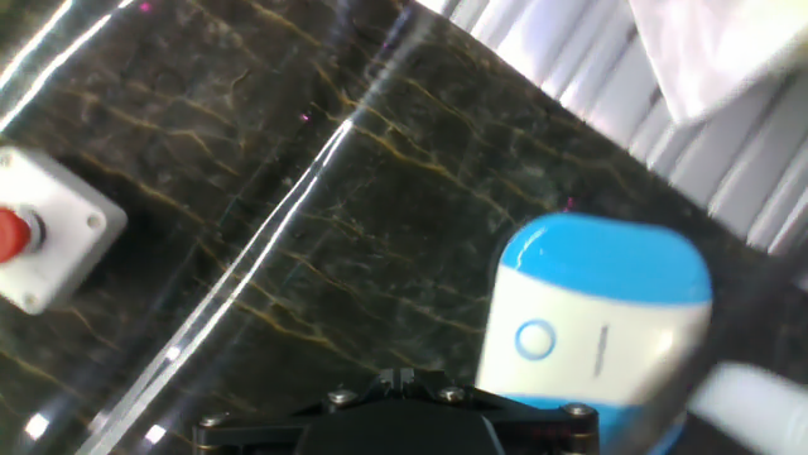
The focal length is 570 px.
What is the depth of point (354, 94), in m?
0.399
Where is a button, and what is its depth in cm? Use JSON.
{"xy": [534, 334], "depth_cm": 39.4}
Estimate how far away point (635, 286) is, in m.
0.401
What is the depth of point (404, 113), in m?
0.403
